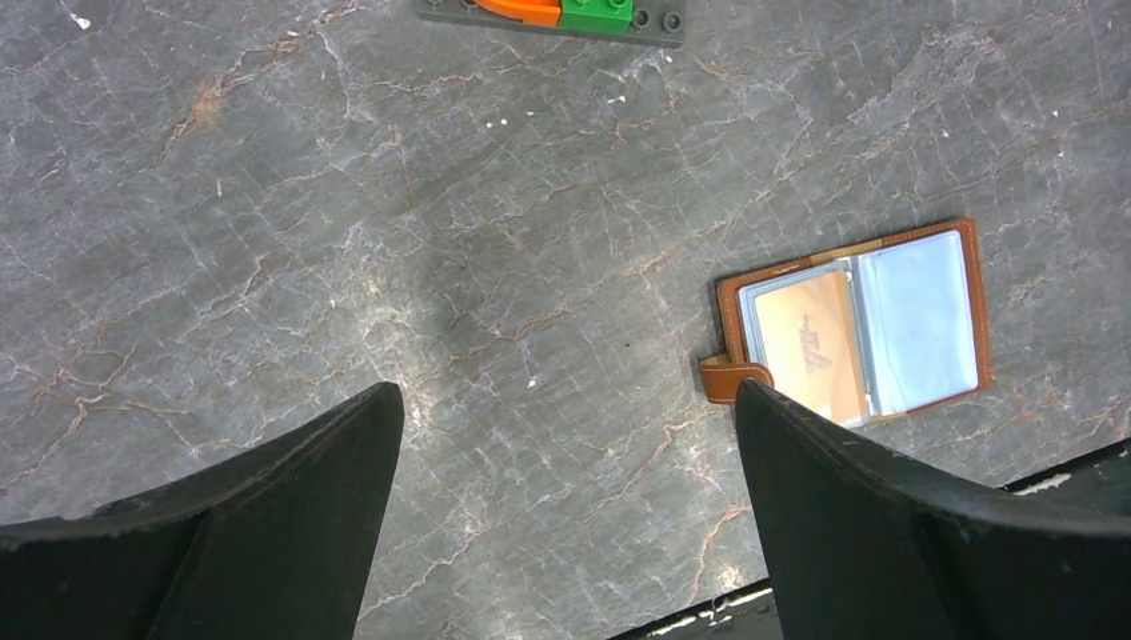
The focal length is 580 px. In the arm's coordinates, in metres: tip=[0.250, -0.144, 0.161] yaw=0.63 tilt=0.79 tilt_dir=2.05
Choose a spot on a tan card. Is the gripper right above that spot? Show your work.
Tan card: pixel (807, 326)
Spot straight below the gripper: (527, 327)
Error right in the picture ≈ 0.151 m
Error up in the picture ≈ -0.002 m
Picture right, in the arm's axes = (cos(yaw), sin(yaw)) = (cos(0.63), sin(0.63)) = (0.808, 0.589)
Picture up, in the arm's axes = (-sin(yaw), cos(yaw)) = (-0.589, 0.808)
Move = error right · picture right + error up · picture up = 0.151 · (0.808, 0.589) + (-0.002) · (-0.589, 0.808) = (0.123, 0.087) m
Goal = tip + move = (0.250, -0.144) + (0.123, 0.087) = (0.373, -0.057) m
Distance to move = √(0.123² + 0.087²) = 0.151 m
Lined up (within 0.02 m)? 0.151 ≥ 0.02, so no
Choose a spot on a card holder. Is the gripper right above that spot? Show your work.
Card holder: pixel (854, 323)
Spot straight below the gripper: (527, 327)
Error right in the picture ≈ 0.179 m
Error up in the picture ≈ -0.002 m
Picture right, in the arm's axes = (cos(yaw), sin(yaw)) = (cos(0.63), sin(0.63)) = (0.808, 0.589)
Picture up, in the arm's axes = (-sin(yaw), cos(yaw)) = (-0.589, 0.808)
Move = error right · picture right + error up · picture up = 0.179 · (0.808, 0.589) + (-0.002) · (-0.589, 0.808) = (0.146, 0.104) m
Goal = tip + move = (0.250, -0.144) + (0.146, 0.104) = (0.396, -0.040) m
Distance to move = √(0.146² + 0.104²) = 0.179 m
Lined up (within 0.02 m)? 0.179 ≥ 0.02, so no
